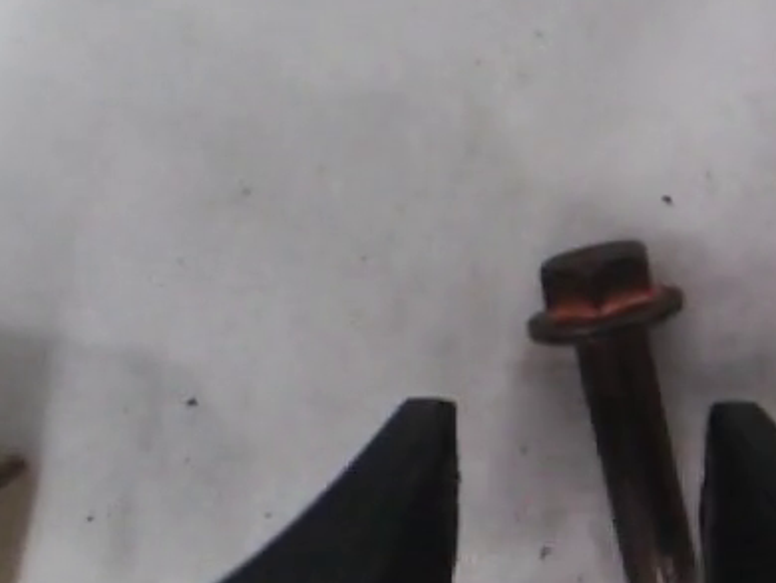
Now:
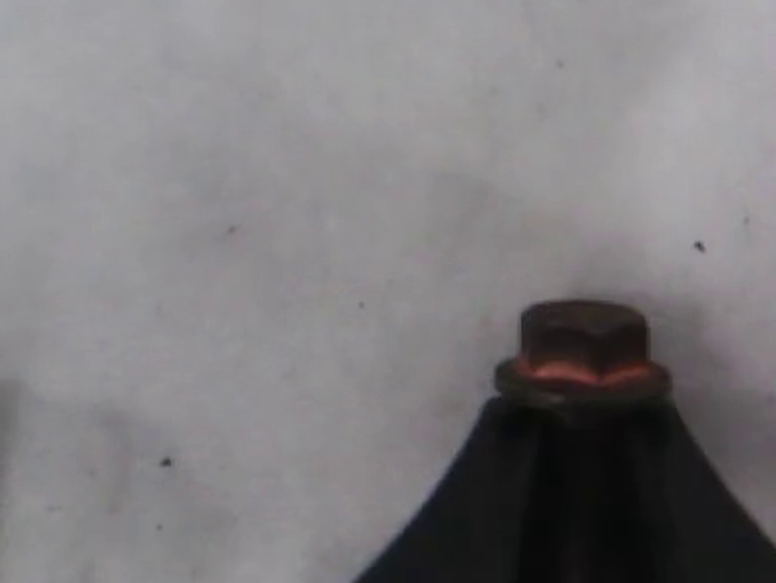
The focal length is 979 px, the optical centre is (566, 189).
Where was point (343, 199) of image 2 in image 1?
[344, 163]
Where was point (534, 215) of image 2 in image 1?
[517, 175]
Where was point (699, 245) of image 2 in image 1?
[666, 199]
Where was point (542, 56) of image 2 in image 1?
[522, 30]
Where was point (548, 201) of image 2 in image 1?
[529, 162]
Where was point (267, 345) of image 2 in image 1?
[279, 295]
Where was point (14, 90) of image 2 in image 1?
[46, 69]
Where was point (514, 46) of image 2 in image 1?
[496, 21]
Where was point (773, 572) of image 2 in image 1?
on the gripper
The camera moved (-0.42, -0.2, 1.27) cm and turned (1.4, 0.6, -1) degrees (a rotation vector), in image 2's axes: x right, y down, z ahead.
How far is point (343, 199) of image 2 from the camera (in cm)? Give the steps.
In image 1: (344, 163)
Lens distortion: small
With the camera's turn undone = (344, 163) rotated by (-1.4, -0.6, 1) degrees = (334, 183)
Disparity in y = 183 - 199 = -16 px
Pixels from centre = 183 - 189 = -6 px
Depth = (focal length * move down - pixels from centre * move ahead) / disparity = (979 * (-0.2) - (-6) * 1.27) / (-16) = (-195.8 - (-7.62)) / (-16) = -188.18 / (-16) = 11.8 cm
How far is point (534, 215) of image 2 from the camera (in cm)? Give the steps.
In image 1: (517, 175)
Lens distortion: small
With the camera's turn undone = (517, 175) rotated by (-1.4, -0.6, 1) degrees = (507, 198)
Disparity in x = 507 - 534 = -27 px
Pixels from centre = 507 - 566 = -59 px
Depth = (focal length * move right - pixels from centre * move ahead) / disparity = (979 * (-0.42) - (-59) * 1.27) / (-27) = (-411.18 - (-74.93)) / (-27) = -336.25 / (-27) = 12.5 cm
